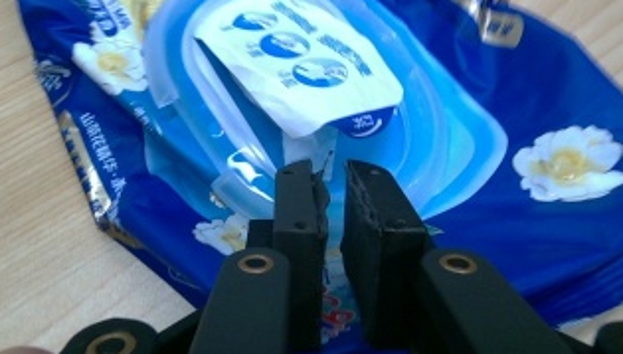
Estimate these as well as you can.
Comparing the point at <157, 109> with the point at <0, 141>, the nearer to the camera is the point at <157, 109>.
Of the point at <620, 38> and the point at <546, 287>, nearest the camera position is the point at <546, 287>.
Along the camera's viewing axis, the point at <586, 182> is 13.2 cm out.
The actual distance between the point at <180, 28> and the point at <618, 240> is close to 13.1 cm.
